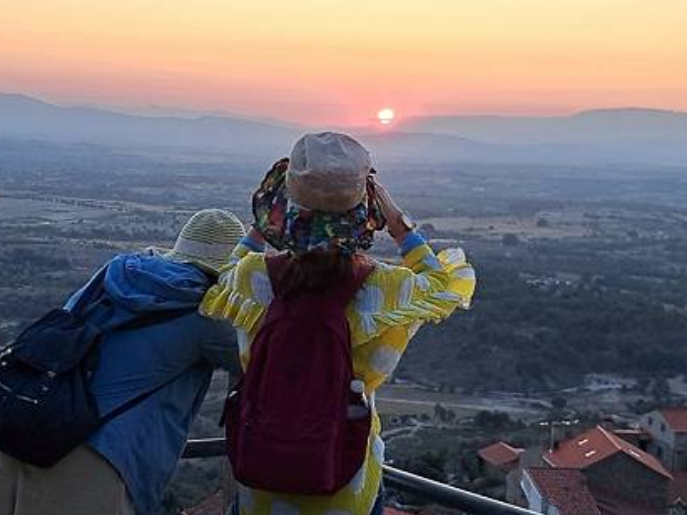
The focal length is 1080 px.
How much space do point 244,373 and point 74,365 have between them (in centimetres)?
32

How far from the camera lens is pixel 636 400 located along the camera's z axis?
33616mm

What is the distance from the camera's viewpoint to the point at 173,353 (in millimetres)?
2157

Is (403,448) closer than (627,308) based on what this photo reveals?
Yes

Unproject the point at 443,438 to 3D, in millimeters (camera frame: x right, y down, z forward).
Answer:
(2340, 4236, 25327)

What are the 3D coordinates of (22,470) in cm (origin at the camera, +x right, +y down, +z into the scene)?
(-61, 40, 201)

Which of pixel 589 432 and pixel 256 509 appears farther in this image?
pixel 589 432

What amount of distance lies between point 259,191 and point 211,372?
391mm

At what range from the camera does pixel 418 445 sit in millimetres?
23795

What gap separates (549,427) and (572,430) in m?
0.95

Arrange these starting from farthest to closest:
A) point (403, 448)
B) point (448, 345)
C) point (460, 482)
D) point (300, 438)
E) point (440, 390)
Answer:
1. point (448, 345)
2. point (440, 390)
3. point (403, 448)
4. point (460, 482)
5. point (300, 438)

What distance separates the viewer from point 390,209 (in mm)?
2218

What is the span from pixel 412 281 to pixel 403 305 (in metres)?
0.05

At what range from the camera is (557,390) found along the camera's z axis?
116ft

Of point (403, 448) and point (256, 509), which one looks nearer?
point (256, 509)

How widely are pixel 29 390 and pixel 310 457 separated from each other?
0.55 m

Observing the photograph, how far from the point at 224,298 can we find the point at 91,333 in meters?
0.27

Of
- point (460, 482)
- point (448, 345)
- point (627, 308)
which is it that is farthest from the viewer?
point (627, 308)

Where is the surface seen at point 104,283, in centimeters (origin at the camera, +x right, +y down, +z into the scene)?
(-49, 5, 220)

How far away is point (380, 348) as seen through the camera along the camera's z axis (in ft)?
6.83

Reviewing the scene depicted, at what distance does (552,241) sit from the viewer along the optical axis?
7337 centimetres

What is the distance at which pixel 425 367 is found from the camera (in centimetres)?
3691

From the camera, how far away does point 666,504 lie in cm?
1966
